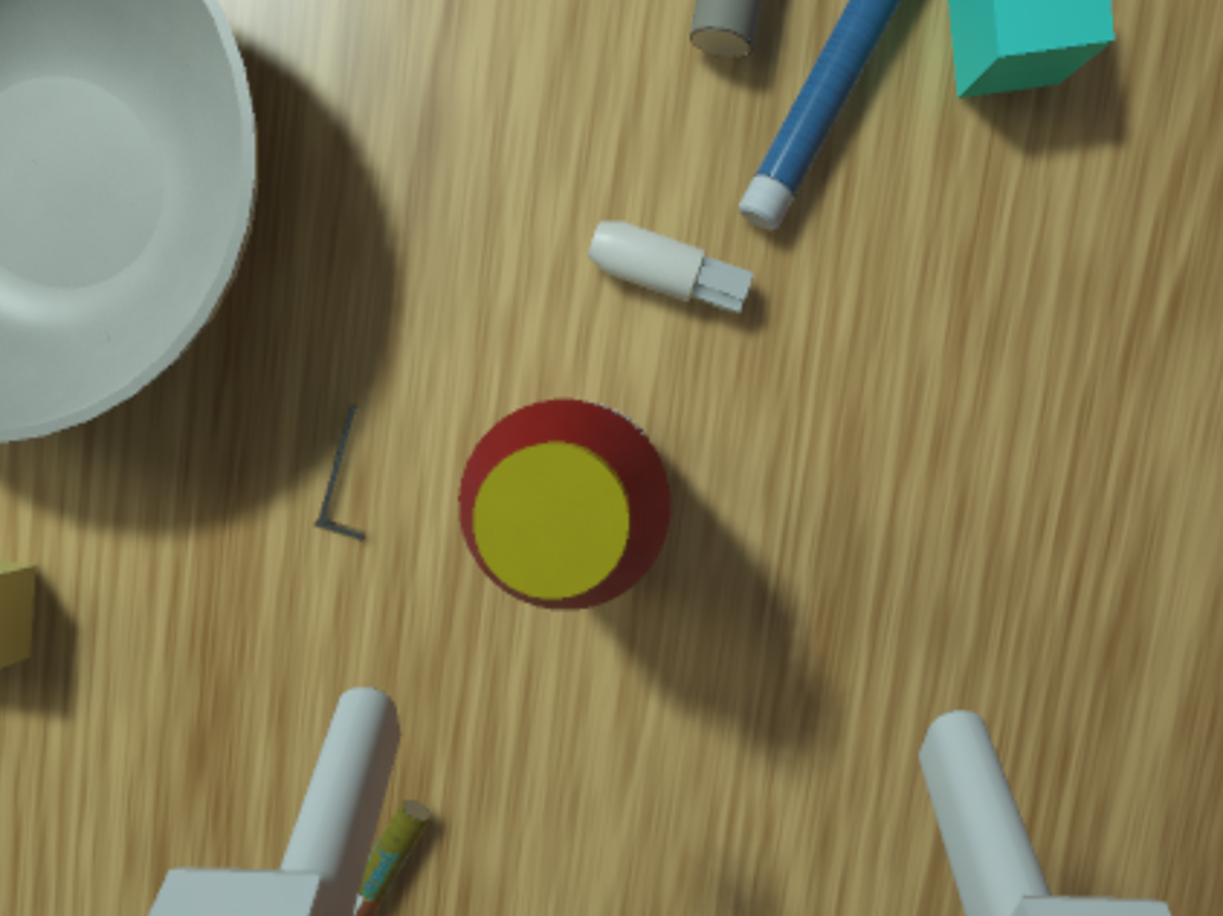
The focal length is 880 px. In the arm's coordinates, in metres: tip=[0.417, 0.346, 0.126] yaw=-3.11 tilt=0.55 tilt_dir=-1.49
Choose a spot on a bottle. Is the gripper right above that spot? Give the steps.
Bottle: pixel (563, 505)
Spot straight below the gripper: (653, 589)
Gap right in the picture ≈ -0.021 m
Gap up in the picture ≈ 0.035 m
Picture right, in the arm's axes = (cos(yaw), sin(yaw)) = (cos(-3.11), sin(-3.11)) = (-1.000, -0.032)
Picture up, in the arm's axes = (-sin(yaw), cos(yaw)) = (0.032, -1.000)
Move = gap right × picture right + gap up × picture up = -0.021 × (-1.000, -0.032) + 0.035 × (0.032, -1.000) = (0.022, -0.034) m
New position = tip + move = (0.417, 0.346) + (0.022, -0.034) = (0.439, 0.312) m
Length of the move = √(0.022² + (-0.034)²) = 0.040 m
Lined up (within 0.02 m)? 0.040 ≥ 0.02, so no
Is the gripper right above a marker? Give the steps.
Marker: pixel (821, 100)
Spot straight below the gripper: (653, 589)
Gap right in the picture ≈ 0.039 m
Gap up in the picture ≈ 0.143 m
Picture right, in the arm's axes = (cos(yaw), sin(yaw)) = (cos(-3.11), sin(-3.11)) = (-1.000, -0.032)
Picture up, in the arm's axes = (-sin(yaw), cos(yaw)) = (0.032, -1.000)
Move = gap right × picture right + gap up × picture up = 0.039 × (-1.000, -0.032) + 0.143 × (0.032, -1.000) = (-0.034, -0.144) m
New position = tip + move = (0.417, 0.346) + (-0.034, -0.144) = (0.383, 0.202) m
Length of the move = √((-0.034)² + (-0.144)²) = 0.148 m
Lined up (within 0.02 m)? 0.148 ≥ 0.02, so no
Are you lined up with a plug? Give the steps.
Plug: pixel (668, 265)
Spot straight below the gripper: (653, 589)
Gap right in the picture ≈ -0.002 m
Gap up in the picture ≈ 0.096 m
Picture right, in the arm's axes = (cos(yaw), sin(yaw)) = (cos(-3.11), sin(-3.11)) = (-1.000, -0.032)
Picture up, in the arm's axes = (-sin(yaw), cos(yaw)) = (0.032, -1.000)
Move = gap right × picture right + gap up × picture up = -0.002 × (-1.000, -0.032) + 0.096 × (0.032, -1.000) = (0.005, -0.096) m
New position = tip + move = (0.417, 0.346) + (0.005, -0.096) = (0.422, 0.250) m
Length of the move = √(0.005² + (-0.096)²) = 0.096 m
Lined up (within 0.02 m)? 0.096 ≥ 0.02, so no
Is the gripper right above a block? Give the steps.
Block: pixel (1024, 30)
Spot straight below the gripper: (653, 589)
Gap right in the picture ≈ 0.087 m
Gap up in the picture ≈ 0.157 m
Picture right, in the arm's axes = (cos(yaw), sin(yaw)) = (cos(-3.11), sin(-3.11)) = (-1.000, -0.032)
Picture up, in the arm's axes = (-sin(yaw), cos(yaw)) = (0.032, -1.000)
Move = gap right × picture right + gap up × picture up = 0.087 × (-1.000, -0.032) + 0.157 × (0.032, -1.000) = (-0.082, -0.160) m
New position = tip + move = (0.417, 0.346) + (-0.082, -0.160) = (0.335, 0.186) m
Length of the move = √((-0.082)² + (-0.160)²) = 0.180 m
Lined up (within 0.02 m)? 0.180 ≥ 0.02, so no
